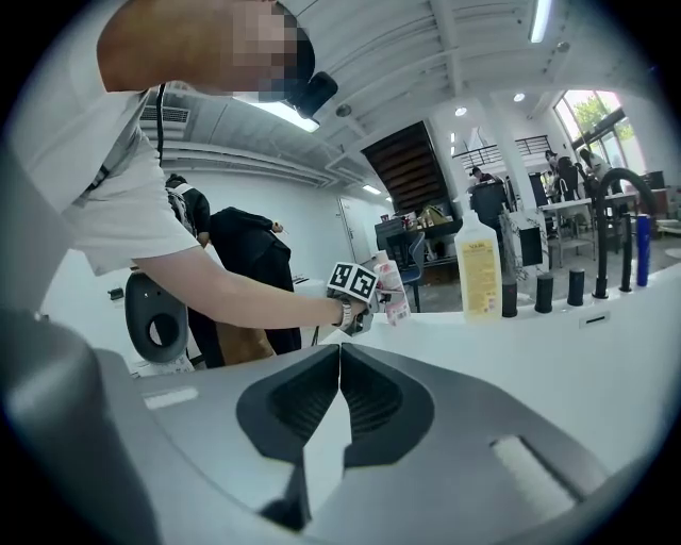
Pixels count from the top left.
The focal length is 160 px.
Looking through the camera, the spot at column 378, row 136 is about 2.4 metres away.
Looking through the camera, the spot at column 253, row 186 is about 2.4 metres away.
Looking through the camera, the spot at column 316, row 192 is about 3.6 metres away.
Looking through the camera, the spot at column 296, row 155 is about 2.7 metres away.
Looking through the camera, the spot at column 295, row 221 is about 3.0 metres away.
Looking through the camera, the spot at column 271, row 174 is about 2.5 metres away.
